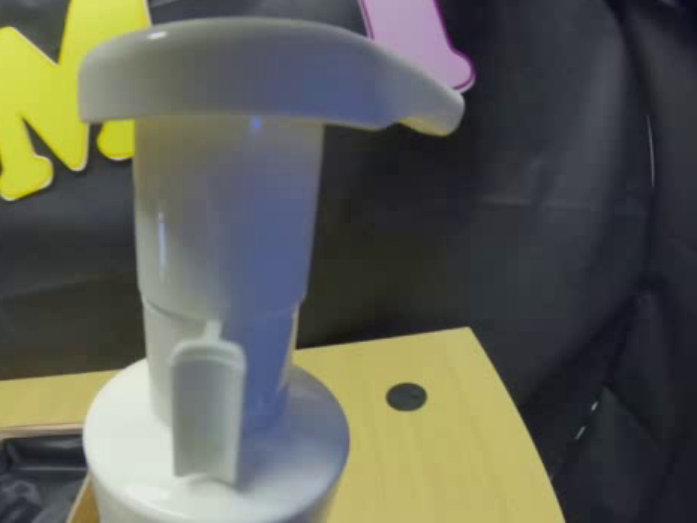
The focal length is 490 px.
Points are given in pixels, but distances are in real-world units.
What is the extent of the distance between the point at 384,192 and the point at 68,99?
49.8 cm

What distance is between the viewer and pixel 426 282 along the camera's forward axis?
0.791m

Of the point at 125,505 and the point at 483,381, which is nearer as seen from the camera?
the point at 125,505

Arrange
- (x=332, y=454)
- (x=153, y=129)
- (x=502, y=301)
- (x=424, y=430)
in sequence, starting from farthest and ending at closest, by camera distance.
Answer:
(x=502, y=301) > (x=424, y=430) > (x=332, y=454) > (x=153, y=129)

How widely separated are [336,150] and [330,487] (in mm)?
663

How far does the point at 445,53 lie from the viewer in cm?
64.2

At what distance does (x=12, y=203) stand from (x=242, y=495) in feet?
2.816

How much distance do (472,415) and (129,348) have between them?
608 millimetres

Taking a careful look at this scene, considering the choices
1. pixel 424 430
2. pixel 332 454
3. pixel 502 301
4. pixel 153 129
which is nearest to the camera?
pixel 153 129

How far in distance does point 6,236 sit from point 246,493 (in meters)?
0.877

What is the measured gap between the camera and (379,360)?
729mm

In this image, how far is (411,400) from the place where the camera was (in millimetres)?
635

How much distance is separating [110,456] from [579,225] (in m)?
0.842

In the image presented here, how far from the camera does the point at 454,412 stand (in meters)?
0.601

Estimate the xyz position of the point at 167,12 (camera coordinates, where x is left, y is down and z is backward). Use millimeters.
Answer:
(210, -419, -593)

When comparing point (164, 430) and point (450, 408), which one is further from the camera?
point (450, 408)

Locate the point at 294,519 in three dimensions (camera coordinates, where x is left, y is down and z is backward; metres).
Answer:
(0.006, 0.041, -0.061)

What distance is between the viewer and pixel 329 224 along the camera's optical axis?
740 mm

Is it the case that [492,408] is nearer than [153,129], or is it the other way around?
[153,129]

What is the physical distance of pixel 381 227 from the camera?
0.748 m

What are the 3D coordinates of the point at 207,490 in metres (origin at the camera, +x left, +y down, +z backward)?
(0.019, 0.036, -0.060)

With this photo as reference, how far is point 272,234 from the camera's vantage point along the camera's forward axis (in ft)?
0.188

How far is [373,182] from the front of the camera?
719 millimetres
